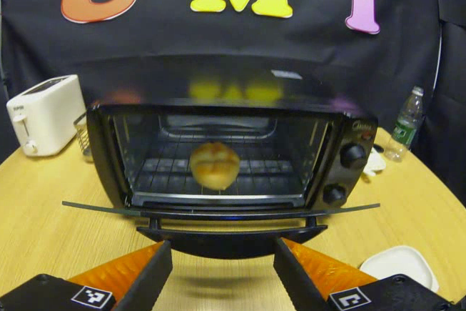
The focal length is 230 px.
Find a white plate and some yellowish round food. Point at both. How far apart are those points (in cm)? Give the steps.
White plate: at (401, 259), depth ≈ 22.3 cm
Yellowish round food: at (214, 158), depth ≈ 28.8 cm
Difference across the image ≈ 31.8 cm
Depth difference = 28.8 - 22.3 = 6.5 cm
Total distance = √(difference across the image² + depth difference²) = √(31.8² + 6.5²) = 32.5 cm
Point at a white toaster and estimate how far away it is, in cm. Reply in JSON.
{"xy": [46, 108], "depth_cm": 36.3}
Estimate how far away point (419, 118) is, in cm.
39.1
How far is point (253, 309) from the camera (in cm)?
19.0
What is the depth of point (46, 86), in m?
0.413
